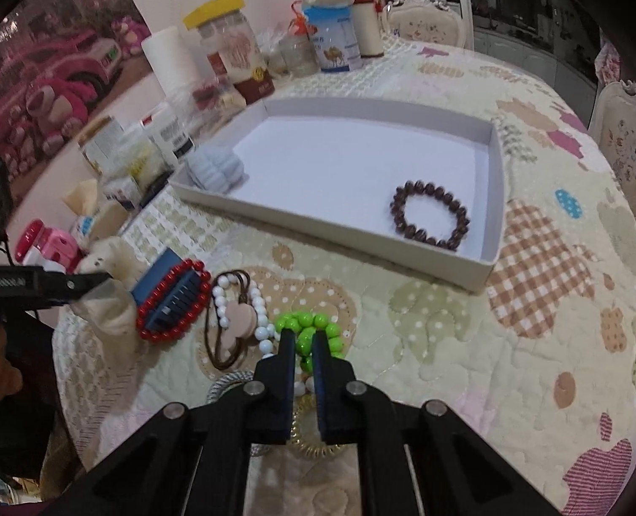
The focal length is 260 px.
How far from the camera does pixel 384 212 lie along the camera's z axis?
207 mm

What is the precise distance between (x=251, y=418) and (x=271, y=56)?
0.688m

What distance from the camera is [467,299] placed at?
0.153 meters

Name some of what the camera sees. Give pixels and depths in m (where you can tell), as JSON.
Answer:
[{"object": "red bead bracelet", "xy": [174, 303]}, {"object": "green bead bracelet", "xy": [311, 326]}, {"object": "pale blue scrunchie", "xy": [216, 170], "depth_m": 0.249}, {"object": "paper roll", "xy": [171, 63]}, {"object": "white tray", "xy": [328, 232], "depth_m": 0.185}, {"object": "gold coil tie", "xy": [307, 442]}]

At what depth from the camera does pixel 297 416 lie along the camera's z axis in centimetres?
13.2

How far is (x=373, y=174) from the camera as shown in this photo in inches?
9.26

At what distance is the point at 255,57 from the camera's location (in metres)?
0.386

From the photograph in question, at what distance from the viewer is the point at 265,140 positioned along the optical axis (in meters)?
0.322

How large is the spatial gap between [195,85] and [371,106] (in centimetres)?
32.7

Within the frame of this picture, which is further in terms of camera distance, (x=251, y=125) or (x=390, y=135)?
(x=251, y=125)

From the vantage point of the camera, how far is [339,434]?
6.3 cm

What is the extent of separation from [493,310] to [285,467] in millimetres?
168

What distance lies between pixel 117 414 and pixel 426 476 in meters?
0.247

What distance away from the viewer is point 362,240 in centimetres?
17.2

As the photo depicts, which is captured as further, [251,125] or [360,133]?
[251,125]

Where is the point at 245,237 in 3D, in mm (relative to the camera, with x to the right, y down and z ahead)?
(-66, -19, 228)

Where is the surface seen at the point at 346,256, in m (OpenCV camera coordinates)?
(0.021, -0.001, 0.193)

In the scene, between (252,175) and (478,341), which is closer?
(478,341)
